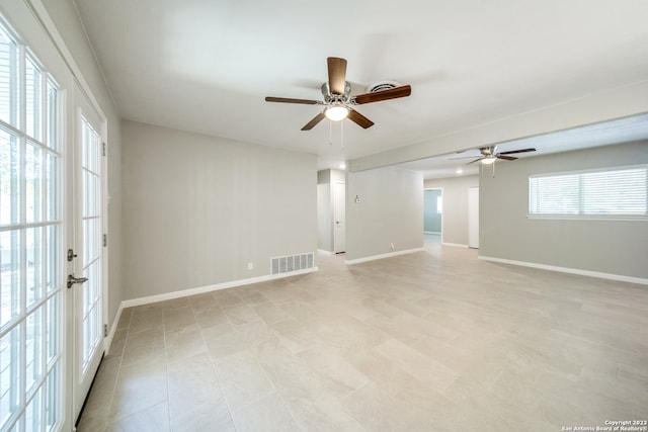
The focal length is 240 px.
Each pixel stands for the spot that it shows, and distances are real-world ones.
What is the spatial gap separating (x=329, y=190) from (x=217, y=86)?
4900 millimetres

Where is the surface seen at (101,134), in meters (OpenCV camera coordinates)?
(-2.05, -0.76, 2.19)

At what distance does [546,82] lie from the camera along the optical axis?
2.29m

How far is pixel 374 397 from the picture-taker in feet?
5.63

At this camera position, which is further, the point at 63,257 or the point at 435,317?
the point at 435,317

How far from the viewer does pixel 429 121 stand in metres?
3.27

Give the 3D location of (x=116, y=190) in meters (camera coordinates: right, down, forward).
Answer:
(-2.50, -0.31, 2.87)

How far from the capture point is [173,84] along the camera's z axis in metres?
2.35

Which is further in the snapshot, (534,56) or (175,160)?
(175,160)

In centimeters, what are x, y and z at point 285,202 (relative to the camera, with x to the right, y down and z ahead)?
(-78, -26, 475)

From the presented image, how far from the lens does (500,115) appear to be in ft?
10.0

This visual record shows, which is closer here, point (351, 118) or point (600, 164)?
point (351, 118)

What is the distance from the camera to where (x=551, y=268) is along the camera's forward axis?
5297mm

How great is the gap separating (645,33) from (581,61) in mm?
323

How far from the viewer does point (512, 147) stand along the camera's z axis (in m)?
4.81

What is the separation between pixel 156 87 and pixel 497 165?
7.23m

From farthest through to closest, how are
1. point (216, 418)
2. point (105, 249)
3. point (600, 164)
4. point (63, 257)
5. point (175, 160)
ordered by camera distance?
point (600, 164) → point (175, 160) → point (105, 249) → point (216, 418) → point (63, 257)

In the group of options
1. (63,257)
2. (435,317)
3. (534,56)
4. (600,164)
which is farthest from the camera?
(600,164)

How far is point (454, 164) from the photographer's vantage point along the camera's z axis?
6441 millimetres

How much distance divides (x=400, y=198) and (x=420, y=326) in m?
4.91

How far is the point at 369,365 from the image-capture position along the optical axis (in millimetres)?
2062

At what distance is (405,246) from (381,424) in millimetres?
6217

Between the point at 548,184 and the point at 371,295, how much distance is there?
507 centimetres
